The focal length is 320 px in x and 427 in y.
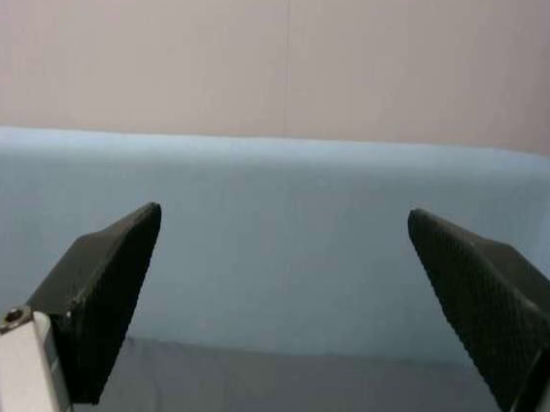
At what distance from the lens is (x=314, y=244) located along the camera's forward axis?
730 millimetres

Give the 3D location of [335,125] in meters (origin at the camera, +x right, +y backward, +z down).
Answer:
(0.151, -0.801, -0.150)

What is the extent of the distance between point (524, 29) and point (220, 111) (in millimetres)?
714

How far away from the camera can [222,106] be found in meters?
0.783

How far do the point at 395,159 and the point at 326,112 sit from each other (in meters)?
0.188

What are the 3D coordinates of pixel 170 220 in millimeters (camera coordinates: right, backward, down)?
(-242, -717, 24)

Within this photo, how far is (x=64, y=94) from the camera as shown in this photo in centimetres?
76.8

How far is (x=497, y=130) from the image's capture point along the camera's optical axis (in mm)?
801

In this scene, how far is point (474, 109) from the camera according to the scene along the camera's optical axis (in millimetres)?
791

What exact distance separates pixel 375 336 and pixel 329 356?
0.379ft

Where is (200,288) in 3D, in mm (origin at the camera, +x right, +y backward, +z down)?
(-179, -747, 148)

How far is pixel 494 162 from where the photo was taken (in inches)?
28.00

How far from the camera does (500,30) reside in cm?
75.2

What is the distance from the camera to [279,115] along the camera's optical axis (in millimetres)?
791

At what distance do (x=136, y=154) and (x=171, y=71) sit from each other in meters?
0.184

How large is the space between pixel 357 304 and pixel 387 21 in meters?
0.498

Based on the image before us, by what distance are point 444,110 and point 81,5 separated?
893mm

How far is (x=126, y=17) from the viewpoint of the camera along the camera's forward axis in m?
0.734
